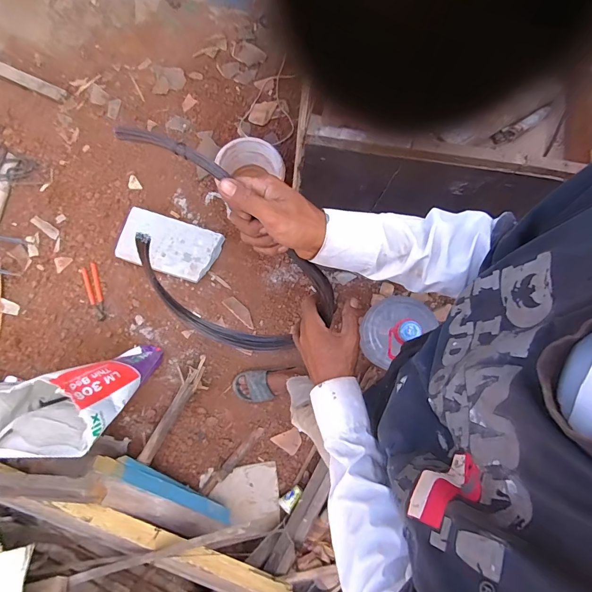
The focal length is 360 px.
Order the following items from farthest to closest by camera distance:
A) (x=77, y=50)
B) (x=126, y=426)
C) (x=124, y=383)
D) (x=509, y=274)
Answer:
(x=77, y=50) → (x=126, y=426) → (x=124, y=383) → (x=509, y=274)

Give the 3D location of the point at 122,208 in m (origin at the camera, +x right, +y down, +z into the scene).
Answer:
(-0.714, -0.359, 1.482)

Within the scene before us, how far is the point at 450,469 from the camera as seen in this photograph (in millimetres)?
301

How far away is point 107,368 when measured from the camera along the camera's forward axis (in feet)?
3.370

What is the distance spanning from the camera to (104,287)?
1.397 metres

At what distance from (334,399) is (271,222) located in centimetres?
23.4

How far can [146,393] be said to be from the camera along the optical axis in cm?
130.1

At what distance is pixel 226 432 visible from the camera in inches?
53.61

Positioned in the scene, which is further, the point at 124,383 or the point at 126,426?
the point at 126,426

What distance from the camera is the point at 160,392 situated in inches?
51.94

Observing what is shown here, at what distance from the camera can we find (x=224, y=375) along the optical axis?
1.387 metres

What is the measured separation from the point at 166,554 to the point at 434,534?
45.76 inches

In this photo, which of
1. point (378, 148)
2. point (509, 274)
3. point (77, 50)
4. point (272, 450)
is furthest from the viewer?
point (77, 50)

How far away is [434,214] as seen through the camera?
1.376 ft

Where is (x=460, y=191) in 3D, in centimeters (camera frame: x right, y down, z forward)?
(32.5, -20.6, 71.6)

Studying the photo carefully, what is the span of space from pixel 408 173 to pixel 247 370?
96.3 cm

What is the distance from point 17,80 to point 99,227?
0.790 m

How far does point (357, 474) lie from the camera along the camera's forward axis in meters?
0.404

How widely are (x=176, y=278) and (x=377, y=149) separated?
1012 millimetres

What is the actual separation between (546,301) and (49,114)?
1949 mm

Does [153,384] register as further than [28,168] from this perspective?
No

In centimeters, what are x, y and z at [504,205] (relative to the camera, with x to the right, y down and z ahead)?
(42.2, -18.3, 73.0)
